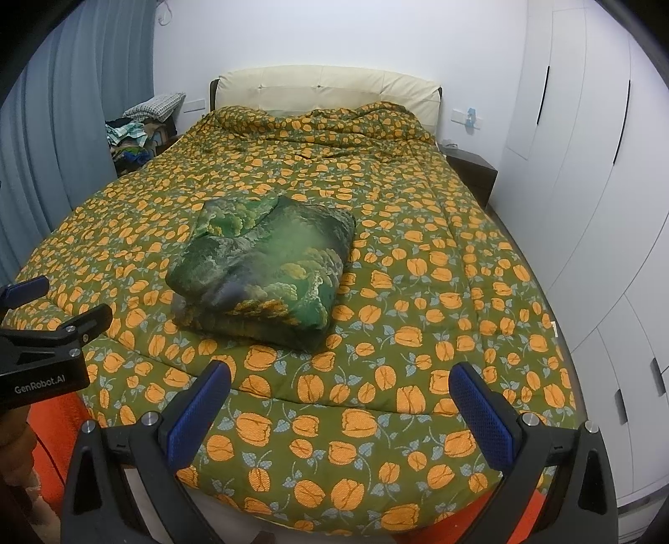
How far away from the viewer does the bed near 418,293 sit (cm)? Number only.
49.5
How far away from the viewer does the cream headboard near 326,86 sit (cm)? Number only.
133.4
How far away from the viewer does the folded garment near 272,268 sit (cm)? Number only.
35.2
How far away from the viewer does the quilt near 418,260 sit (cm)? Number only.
56.7
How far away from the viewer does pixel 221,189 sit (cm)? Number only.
78.9
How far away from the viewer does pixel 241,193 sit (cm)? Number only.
76.5
